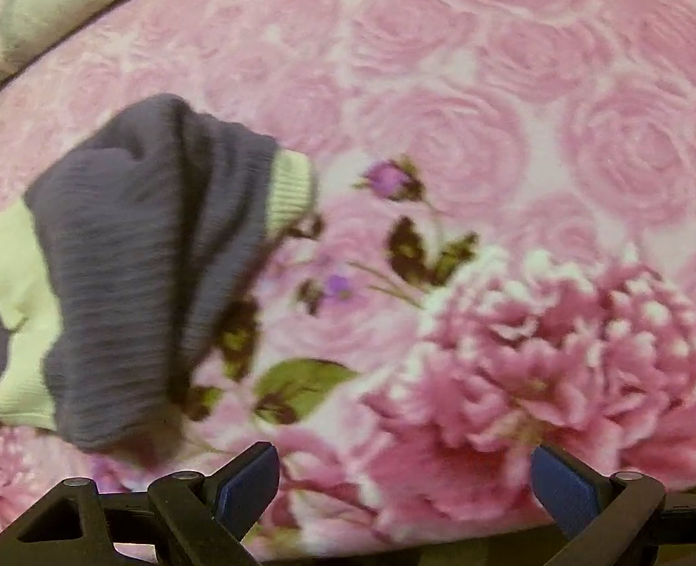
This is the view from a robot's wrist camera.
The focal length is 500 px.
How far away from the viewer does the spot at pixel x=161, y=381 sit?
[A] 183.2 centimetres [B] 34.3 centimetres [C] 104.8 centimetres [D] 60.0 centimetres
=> B
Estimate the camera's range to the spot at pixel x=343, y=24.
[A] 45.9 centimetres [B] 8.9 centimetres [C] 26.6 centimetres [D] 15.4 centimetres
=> A
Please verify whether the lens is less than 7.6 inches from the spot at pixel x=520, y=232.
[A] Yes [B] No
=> B
